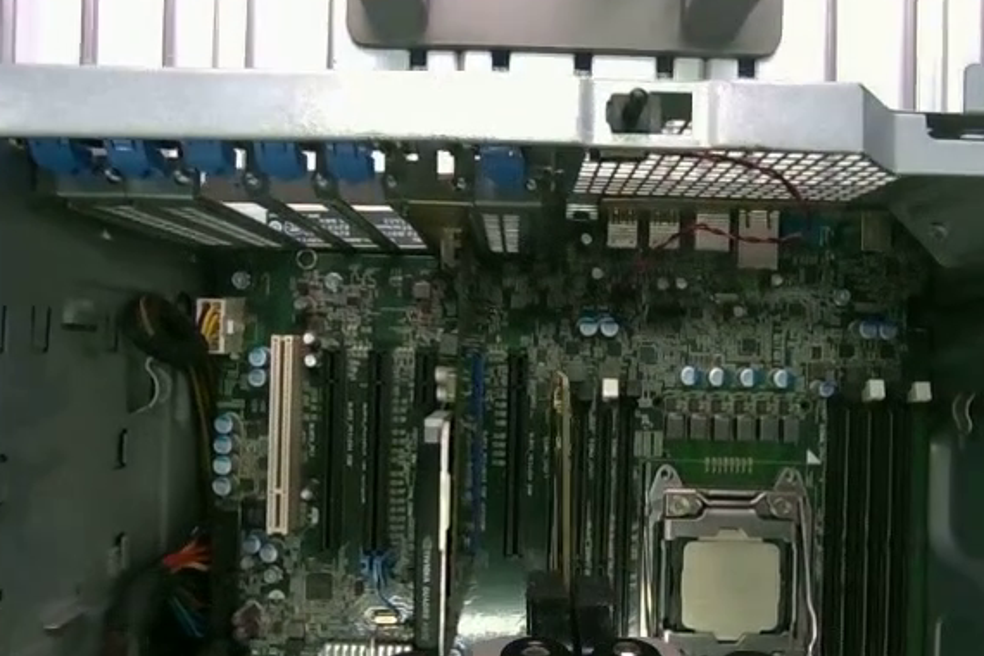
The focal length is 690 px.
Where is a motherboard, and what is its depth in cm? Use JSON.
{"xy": [658, 410], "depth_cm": 30.7}
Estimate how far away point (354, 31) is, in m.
0.323
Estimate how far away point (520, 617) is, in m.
0.302
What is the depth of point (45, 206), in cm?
20.2
